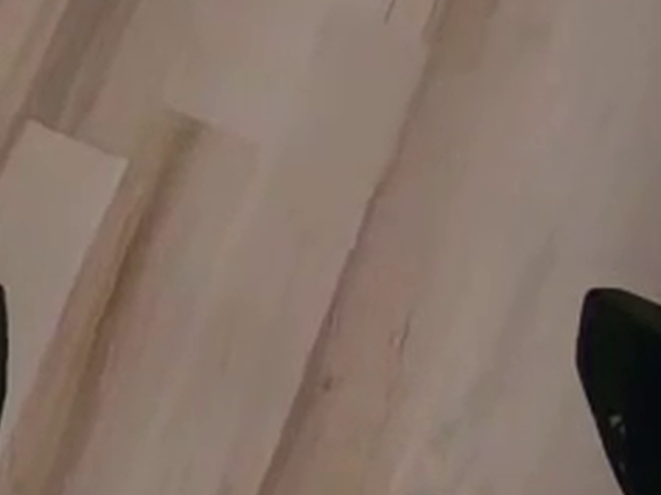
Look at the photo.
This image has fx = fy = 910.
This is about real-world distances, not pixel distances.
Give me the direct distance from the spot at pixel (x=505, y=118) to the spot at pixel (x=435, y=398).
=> Approx. 115 mm.
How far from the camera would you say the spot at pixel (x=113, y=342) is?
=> Approx. 337 mm.
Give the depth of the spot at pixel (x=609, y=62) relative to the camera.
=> Approx. 384 mm.
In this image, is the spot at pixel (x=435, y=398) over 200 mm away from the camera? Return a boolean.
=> True
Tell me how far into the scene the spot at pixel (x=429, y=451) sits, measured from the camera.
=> Approx. 359 mm.
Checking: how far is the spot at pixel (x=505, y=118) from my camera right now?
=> Approx. 373 mm.
